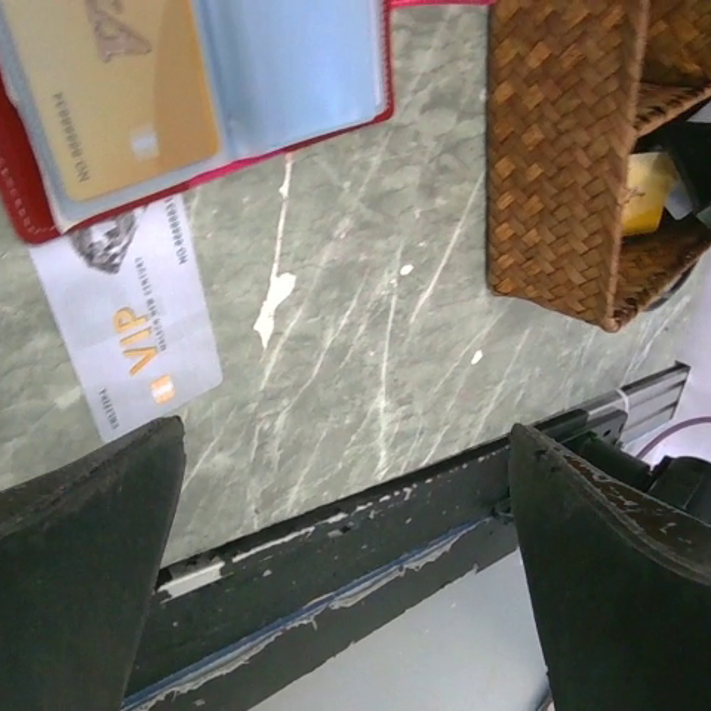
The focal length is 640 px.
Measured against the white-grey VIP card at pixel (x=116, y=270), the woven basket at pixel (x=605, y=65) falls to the right in the image.
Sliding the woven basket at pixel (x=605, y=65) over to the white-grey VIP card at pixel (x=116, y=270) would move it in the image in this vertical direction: down.
